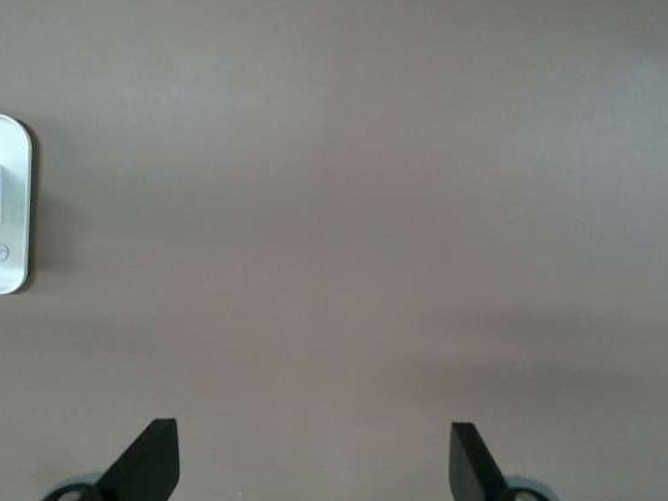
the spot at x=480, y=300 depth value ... 57 centimetres
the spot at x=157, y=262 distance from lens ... 59 centimetres
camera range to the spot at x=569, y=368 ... 58 centimetres
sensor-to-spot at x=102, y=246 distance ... 59 centimetres
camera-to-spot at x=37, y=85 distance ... 56 centimetres
